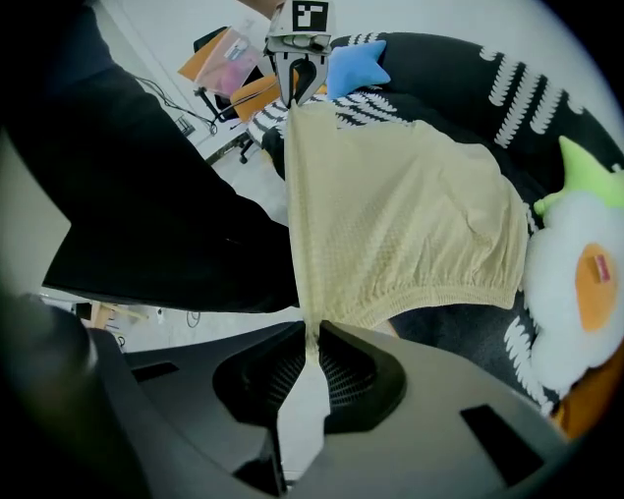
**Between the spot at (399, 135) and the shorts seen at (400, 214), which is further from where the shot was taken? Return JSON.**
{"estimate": "spot at (399, 135)"}

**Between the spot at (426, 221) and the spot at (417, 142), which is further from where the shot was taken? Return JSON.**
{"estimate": "spot at (417, 142)"}

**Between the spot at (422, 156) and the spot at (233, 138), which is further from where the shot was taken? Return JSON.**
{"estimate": "spot at (233, 138)"}

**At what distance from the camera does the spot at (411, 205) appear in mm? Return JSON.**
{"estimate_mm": 172}

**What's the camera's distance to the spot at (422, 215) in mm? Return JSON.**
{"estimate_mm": 166}

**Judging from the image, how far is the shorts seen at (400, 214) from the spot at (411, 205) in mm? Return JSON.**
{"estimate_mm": 26}

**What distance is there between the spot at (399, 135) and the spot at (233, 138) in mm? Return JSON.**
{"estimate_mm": 1692}

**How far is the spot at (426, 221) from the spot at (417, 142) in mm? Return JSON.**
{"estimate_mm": 182}

